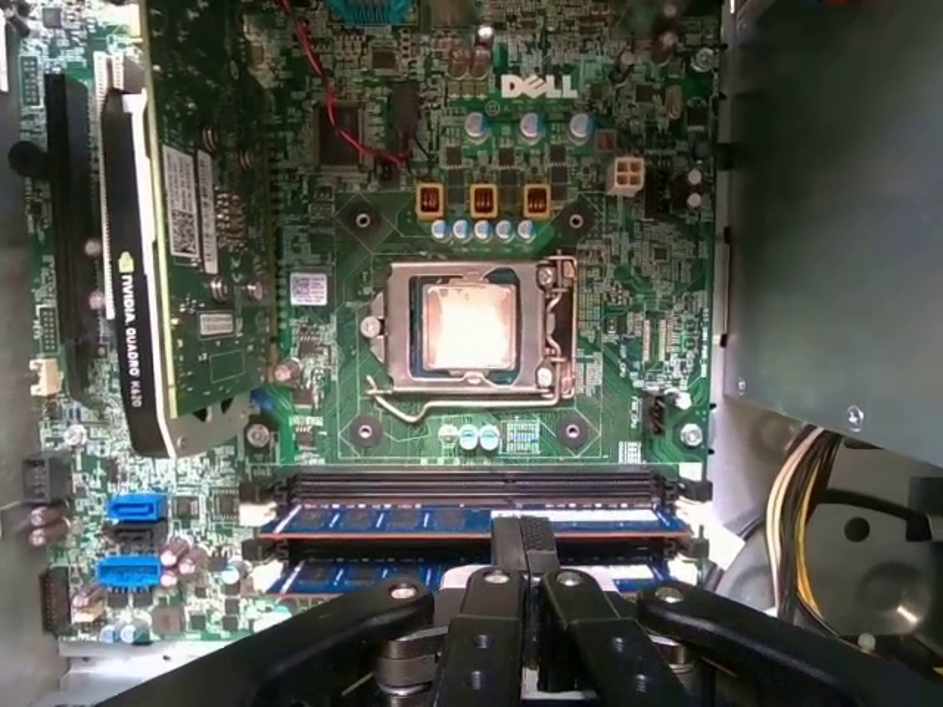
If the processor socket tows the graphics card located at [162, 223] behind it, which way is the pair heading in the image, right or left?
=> right
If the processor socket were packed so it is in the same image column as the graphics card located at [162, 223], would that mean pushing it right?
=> no
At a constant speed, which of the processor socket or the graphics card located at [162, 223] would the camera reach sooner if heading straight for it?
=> the graphics card
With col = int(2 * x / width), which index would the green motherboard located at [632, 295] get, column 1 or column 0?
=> column 1
